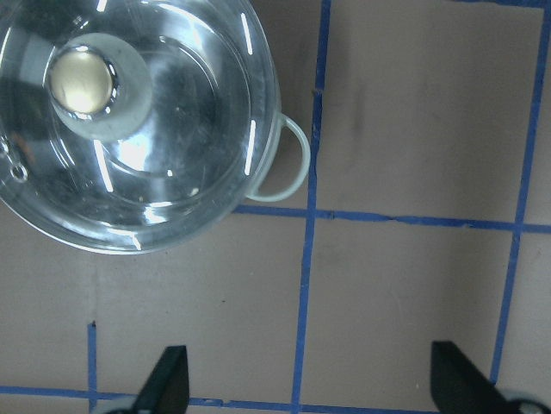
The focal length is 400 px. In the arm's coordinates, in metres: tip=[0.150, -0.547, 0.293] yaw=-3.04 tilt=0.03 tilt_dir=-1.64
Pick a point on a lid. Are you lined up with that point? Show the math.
Lid: at (172, 163)
Where the gripper would land: (287, 236)
Error right in the picture ~ -0.113 m
Error up in the picture ~ 0.083 m
Picture right, in the arm's axes = (cos(yaw), sin(yaw)) = (cos(-3.04), sin(-3.04)) = (-0.995, -0.101)
Picture up, in the arm's axes = (-sin(yaw), cos(yaw)) = (0.101, -0.995)
Move = error right * picture right + error up * picture up = -0.113 * (-0.995, -0.101) + 0.083 * (0.101, -0.995) = (0.121, -0.071) m
Target = tip + move = (0.150, -0.547) + (0.121, -0.071) = (0.271, -0.618) m
Length of the move = sqrt(0.121**2 + (-0.071)**2) = 0.140 m
Lined up (within 0.02 m)? 0.140 >= 0.02, so no
